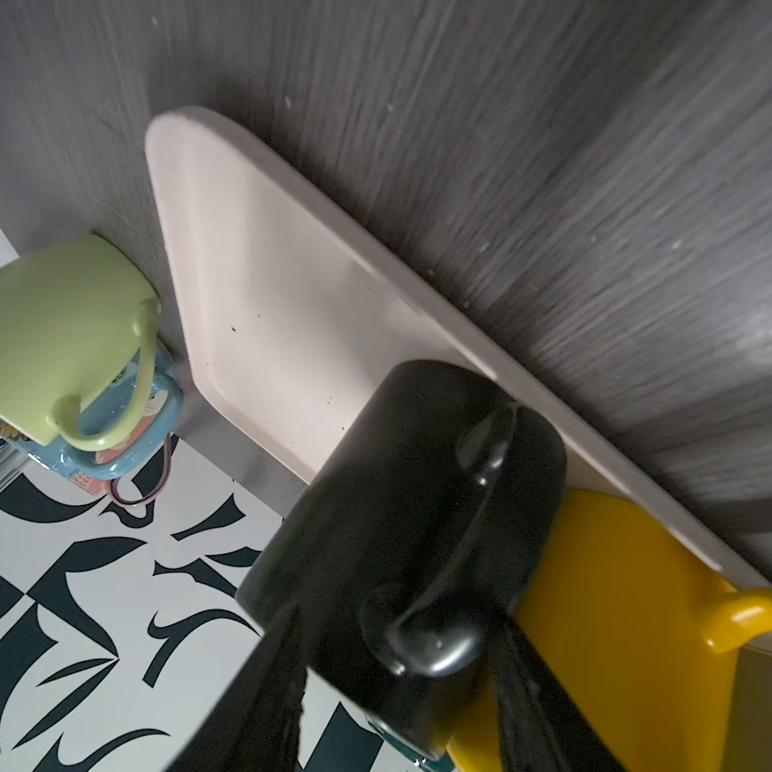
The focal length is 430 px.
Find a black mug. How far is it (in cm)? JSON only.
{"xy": [405, 548], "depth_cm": 12.1}
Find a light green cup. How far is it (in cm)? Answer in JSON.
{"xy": [32, 339], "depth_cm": 22.7}
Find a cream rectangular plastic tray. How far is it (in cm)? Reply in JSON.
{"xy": [306, 309], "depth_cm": 18.7}
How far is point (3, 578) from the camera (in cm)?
63.5
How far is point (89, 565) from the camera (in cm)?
67.4
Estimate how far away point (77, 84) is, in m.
0.164
